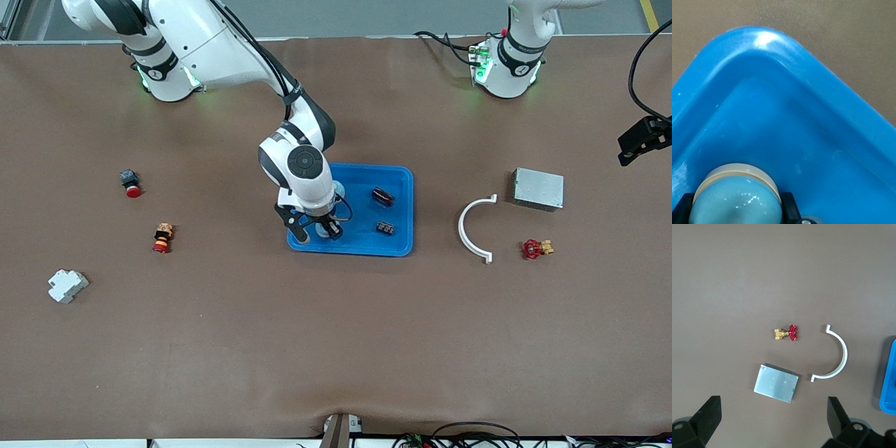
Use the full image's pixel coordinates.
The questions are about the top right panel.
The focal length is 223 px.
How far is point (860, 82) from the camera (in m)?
0.146
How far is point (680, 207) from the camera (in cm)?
13.5
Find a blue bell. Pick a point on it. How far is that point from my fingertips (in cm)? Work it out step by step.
Where the fingertips would meet: at (737, 201), depth ≈ 16.4 cm
Blue bell: at (737, 212), depth ≈ 12.1 cm
Ahead = object depth − fingertip depth = 12.1 − 16.4 = -4.3 cm
Right of the fingertips ≈ 0.3 cm
Down from the fingertips ≈ -1.0 cm
Straight-line distance = √(ahead² + right² + down²) = √((-4.3)² + 0.3² + (-1.0)²) = 4.4 cm
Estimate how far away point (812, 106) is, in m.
0.131
